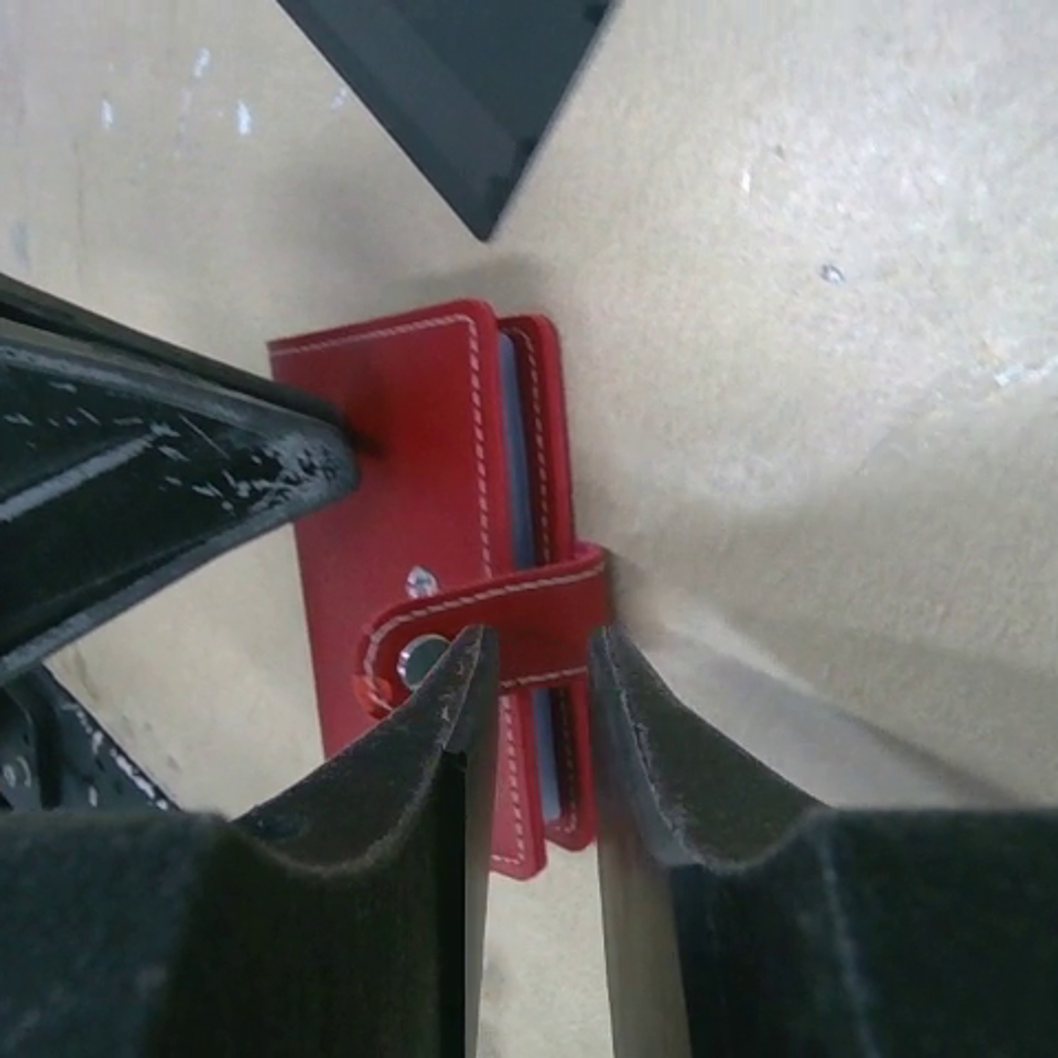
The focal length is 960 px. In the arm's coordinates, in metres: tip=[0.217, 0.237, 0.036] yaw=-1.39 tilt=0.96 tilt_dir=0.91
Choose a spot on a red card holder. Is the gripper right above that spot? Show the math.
Red card holder: at (406, 549)
Going straight down, the gripper lands at: (645, 606)
Offset right in the image ≈ -0.045 m
Offset up in the image ≈ 0.005 m
Image right, in the arm's axes = (cos(yaw), sin(yaw)) = (cos(-1.39), sin(-1.39)) = (0.180, -0.984)
Image up, in the arm's axes = (-sin(yaw), cos(yaw)) = (0.984, 0.180)
Move = offset right × image right + offset up × image up = -0.045 × (0.180, -0.984) + 0.005 × (0.984, 0.180) = (-0.003, 0.045) m
Target = tip + move = (0.217, 0.237) + (-0.003, 0.045) = (0.214, 0.282) m
Distance to move = √((-0.003)² + 0.045²) = 0.045 m
Lined up (within 0.02 m)? 0.045 ≥ 0.02, so no
